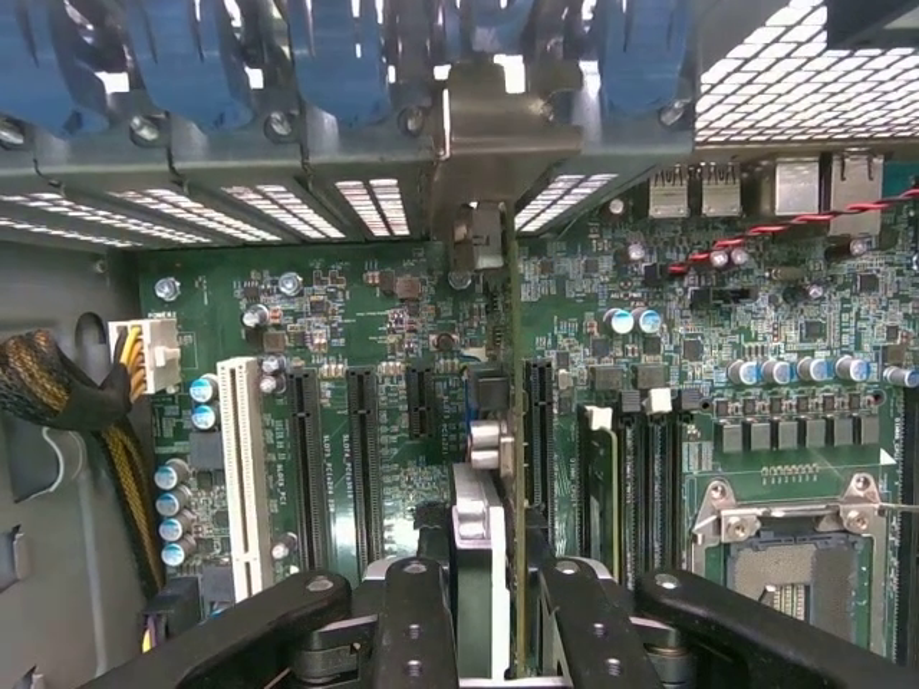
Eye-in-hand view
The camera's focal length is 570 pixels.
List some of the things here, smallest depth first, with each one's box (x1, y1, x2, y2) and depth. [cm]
black braided cable: [0, 330, 165, 597]; 12.8 cm
green motherboard: [139, 208, 919, 655]; 20.6 cm

